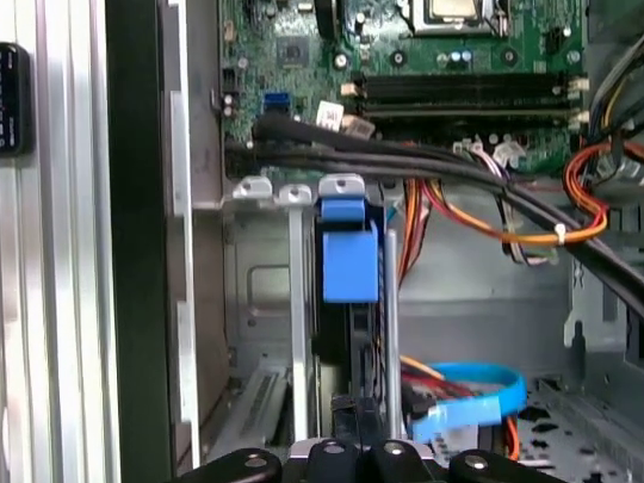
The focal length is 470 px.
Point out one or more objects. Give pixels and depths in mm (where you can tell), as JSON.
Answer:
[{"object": "metal drive cage", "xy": [298, 320], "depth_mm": 186}, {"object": "light-blue data cable", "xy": [474, 402]}, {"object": "disk", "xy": [350, 252], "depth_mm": 180}]

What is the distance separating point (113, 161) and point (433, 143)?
200 mm

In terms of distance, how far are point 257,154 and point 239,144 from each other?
27mm

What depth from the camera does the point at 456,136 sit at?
0.975 feet

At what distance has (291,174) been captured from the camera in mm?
321

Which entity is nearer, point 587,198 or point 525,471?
point 525,471

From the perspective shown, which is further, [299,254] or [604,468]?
[604,468]

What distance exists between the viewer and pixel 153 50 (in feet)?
0.534

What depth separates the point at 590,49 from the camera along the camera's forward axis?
320 mm

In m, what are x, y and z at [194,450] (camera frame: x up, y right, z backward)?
(-0.077, -0.047, -0.176)

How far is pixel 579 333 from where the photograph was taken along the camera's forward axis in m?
0.280

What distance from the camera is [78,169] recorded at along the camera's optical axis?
34.1 centimetres

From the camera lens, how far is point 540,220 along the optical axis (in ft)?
0.815

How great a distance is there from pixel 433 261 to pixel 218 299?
15.2cm

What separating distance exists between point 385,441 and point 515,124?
0.820 ft

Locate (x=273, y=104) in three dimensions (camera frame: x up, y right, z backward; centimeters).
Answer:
(9.1, -3.2, -31.0)

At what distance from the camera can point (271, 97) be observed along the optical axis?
1.017 ft

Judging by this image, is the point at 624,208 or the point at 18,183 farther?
the point at 18,183
